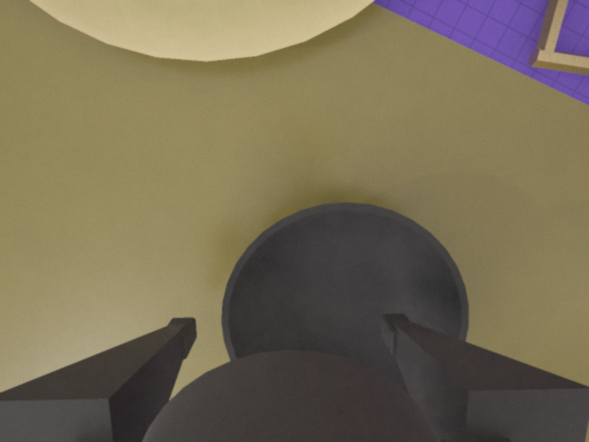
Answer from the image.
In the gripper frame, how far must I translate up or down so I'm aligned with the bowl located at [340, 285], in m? 0.011 m up
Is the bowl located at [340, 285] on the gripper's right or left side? right
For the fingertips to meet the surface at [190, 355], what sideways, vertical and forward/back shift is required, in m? 0.051 m to the left, then 0.030 m down, then 0.028 m forward
